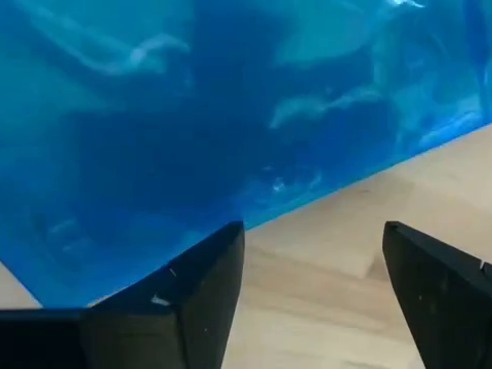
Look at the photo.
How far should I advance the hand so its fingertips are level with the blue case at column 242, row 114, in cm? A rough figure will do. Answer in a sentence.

Along where the gripper points, the separation between its tips and the blue case at column 242, row 114 is 1 centimeter.

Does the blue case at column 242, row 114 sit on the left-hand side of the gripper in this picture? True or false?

true

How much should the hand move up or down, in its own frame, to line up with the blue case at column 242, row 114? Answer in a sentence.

The TCP, moving up or down in the gripper's frame to center on the blue case at column 242, row 114, needs to go 4.0 cm up.

